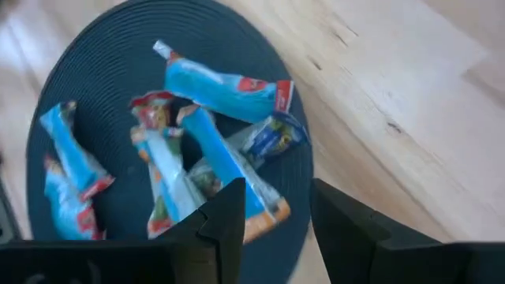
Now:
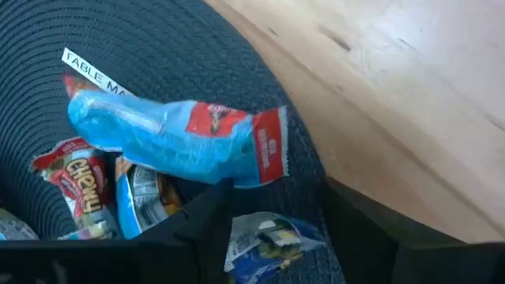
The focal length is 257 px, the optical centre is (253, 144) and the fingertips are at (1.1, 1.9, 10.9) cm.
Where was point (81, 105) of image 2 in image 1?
[177, 66]
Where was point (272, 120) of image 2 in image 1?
[286, 87]
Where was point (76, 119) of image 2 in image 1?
[171, 75]
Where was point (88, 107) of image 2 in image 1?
[181, 68]
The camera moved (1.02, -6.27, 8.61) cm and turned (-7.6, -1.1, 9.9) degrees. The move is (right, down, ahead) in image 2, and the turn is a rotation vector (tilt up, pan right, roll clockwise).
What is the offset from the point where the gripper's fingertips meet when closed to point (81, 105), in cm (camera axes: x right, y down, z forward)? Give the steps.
In image 1: (177, 66)
Lens distortion: small
With the camera's turn undone = (177, 66) rotated by (7.6, 1.1, -9.9) degrees = (163, 43)
Shift in x = 163 - 81 = 82 px
Pixels from centre = 163 - 253 = -90 px
Depth = (focal length * move right - pixels from centre * move ahead) / shift = (257 * 1.02 - (-90) * 8.61) / 82 = (262.14 - (-774.9)) / 82 = 1037.04 / 82 = 12.6 cm
Right of the camera = (x - centre x) * depth / focal length = (81 - 253) * 12.6 / 257 = -8.4 cm
Down from the camera = (y - centre y) * depth / focal length = (105 - 144) * 12.6 / 257 = -1.9 cm
From the fingertips = (right, down, depth) - fingertips = (-8.4, -1.9, 12.6) - (1.1, 1.9, 10.9) = (-9.5, -3.8, 1.7) cm
Between the fingers? no
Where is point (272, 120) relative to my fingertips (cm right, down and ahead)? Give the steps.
In image 1: (286, 87)
Lens distortion: small
With the camera's turn undone = (286, 87) rotated by (7.6, 1.1, -9.9) degrees = (279, 44)
Shift in y = 44 - 120 = -76 px
Pixels from centre = 44 - 144 = -100 px
Depth = (focal length * move down - pixels from centre * move ahead) / shift = (257 * (-6.27) - (-100) * 8.61) / (-76) = (-1611.39 - (-861)) / (-76) = -750.39 / (-76) = 9.9 cm
Right of the camera = (x - centre x) * depth / focal length = (272 - 253) * 9.9 / 257 = 0.7 cm
Down from the camera = (y - centre y) * depth / focal length = (120 - 144) * 9.9 / 257 = -0.9 cm
From the fingertips = (right, down, depth) - fingertips = (0.7, -0.9, 9.9) - (1.1, 1.9, 10.9) = (-0.4, -2.8, -1.0) cm
Between the fingers? no
